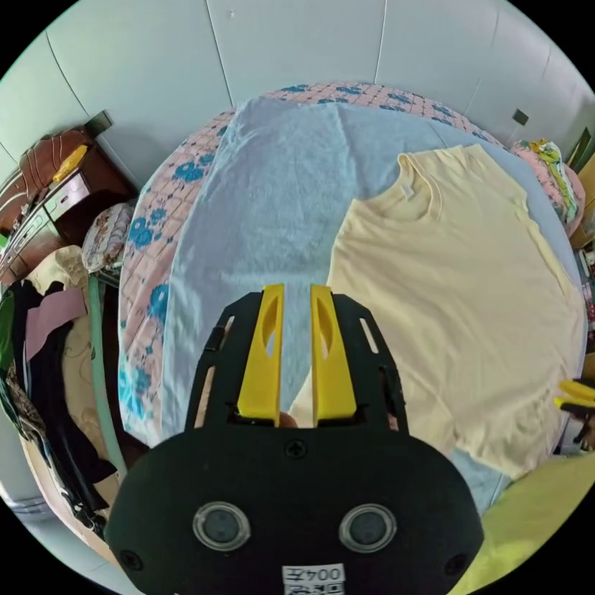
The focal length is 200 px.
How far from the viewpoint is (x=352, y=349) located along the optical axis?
81 mm

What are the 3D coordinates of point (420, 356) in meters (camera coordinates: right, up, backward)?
(0.169, -0.082, -0.243)

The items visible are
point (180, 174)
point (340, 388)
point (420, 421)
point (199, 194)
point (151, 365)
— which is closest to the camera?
point (340, 388)

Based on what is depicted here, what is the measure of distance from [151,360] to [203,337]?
111mm

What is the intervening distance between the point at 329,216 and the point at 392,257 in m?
0.119

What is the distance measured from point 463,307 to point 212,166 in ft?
1.749

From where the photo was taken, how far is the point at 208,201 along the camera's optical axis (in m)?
0.307

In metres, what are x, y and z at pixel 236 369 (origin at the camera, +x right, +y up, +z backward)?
(-0.023, -0.028, -0.072)

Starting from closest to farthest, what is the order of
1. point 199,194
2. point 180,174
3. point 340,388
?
point 340,388 < point 199,194 < point 180,174

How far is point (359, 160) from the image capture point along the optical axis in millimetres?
349

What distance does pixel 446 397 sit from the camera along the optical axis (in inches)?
8.85

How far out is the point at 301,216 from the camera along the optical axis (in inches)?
12.35

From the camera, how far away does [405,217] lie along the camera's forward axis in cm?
30.4

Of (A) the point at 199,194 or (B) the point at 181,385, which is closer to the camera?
(B) the point at 181,385

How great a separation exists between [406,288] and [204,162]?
1.596ft

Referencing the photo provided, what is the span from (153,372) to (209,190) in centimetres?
32.2

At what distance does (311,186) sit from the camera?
33.2cm

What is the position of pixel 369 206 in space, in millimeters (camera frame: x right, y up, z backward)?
(123, 153, -309)

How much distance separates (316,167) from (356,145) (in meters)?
0.130

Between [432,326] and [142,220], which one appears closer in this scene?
[432,326]

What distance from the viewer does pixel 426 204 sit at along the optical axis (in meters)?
0.311

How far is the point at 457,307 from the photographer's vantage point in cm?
26.0

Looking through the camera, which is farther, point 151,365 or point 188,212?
point 188,212
